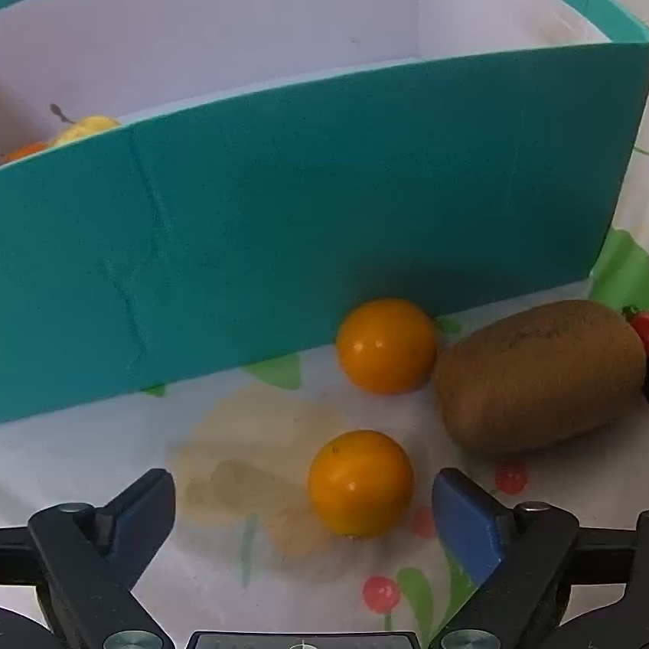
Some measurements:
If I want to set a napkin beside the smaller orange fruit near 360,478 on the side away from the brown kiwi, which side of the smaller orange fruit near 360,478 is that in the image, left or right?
left
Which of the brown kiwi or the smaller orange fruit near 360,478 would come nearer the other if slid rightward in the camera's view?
the smaller orange fruit
